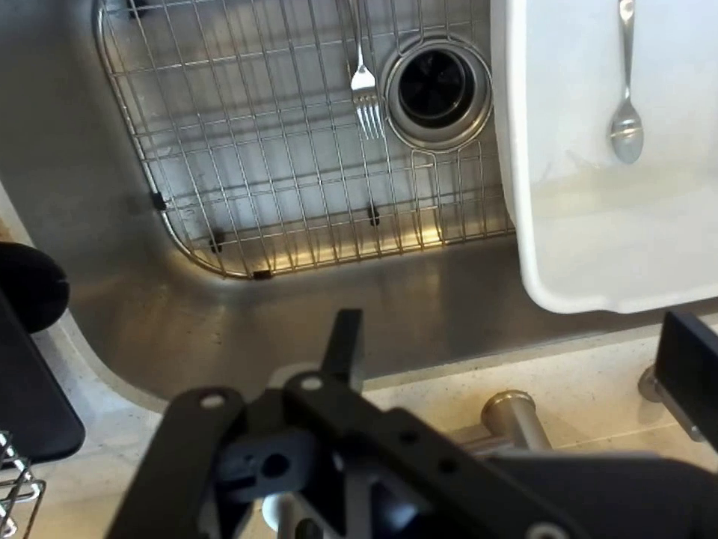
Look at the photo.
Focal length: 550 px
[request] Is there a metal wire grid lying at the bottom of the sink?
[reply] Yes, there is.
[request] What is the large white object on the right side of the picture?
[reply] It is a white plastic tub or basin.
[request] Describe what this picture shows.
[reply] A black robot gripper is seen above a stainless steel kitchen sink, with cutlery lying on a wire rack and in a white basin.
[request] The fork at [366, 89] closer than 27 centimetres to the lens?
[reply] no
